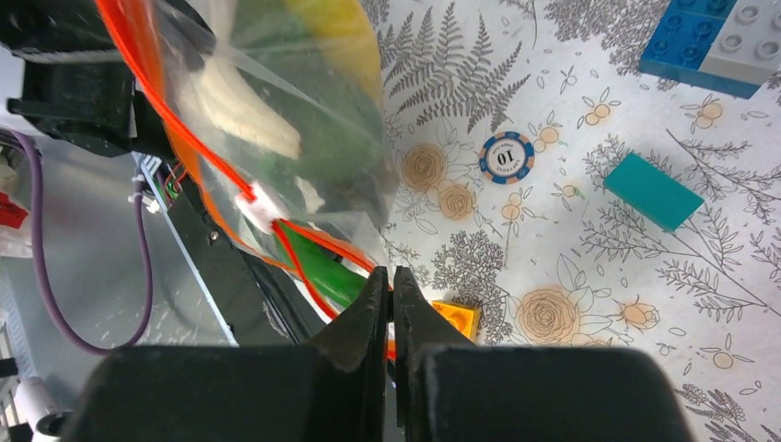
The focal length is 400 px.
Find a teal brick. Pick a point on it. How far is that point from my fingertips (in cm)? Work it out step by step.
Where the fingertips would meet: at (392, 274), depth ≈ 14.9 cm
Teal brick: at (652, 192), depth ≈ 24.2 cm
Forward = object depth - fingertip depth = 24.2 - 14.9 = 9.3 cm
Right of the fingertips ≈ 15.9 cm
Down from the fingertips ≈ -3.8 cm
Distance = √(forward² + right² + down²) = √(9.3² + 15.9² + (-3.8)²) = 18.8 cm
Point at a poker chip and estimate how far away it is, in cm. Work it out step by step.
Pixel: (508, 151)
Opposite edges: (480, 158), (533, 158)
Apparent size = 533 - 480 = 53 px
Real size ≈ 3.9 cm
Distance from the camera = focal length · real size / apparent size = 400 · 3.9 / 53 = 29.4 cm
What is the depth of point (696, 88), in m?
0.248
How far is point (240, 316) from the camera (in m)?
0.393
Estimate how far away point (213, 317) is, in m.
0.411
